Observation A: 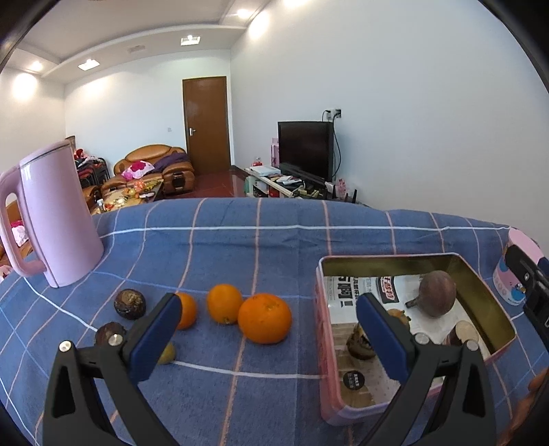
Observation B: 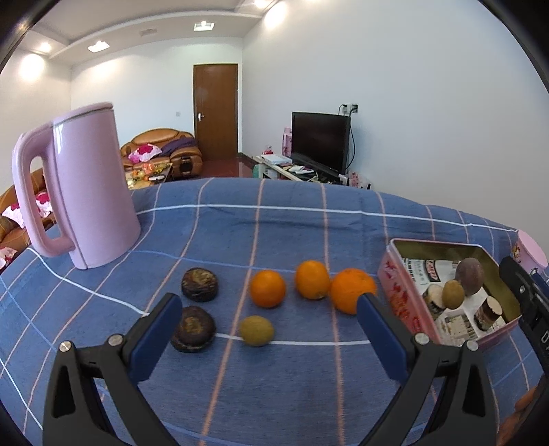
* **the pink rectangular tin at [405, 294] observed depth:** 0.16 metres
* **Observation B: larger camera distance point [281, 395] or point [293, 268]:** point [293, 268]
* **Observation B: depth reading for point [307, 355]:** 0.15 metres
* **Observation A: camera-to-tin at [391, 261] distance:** 0.21 metres
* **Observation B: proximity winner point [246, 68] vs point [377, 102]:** point [377, 102]
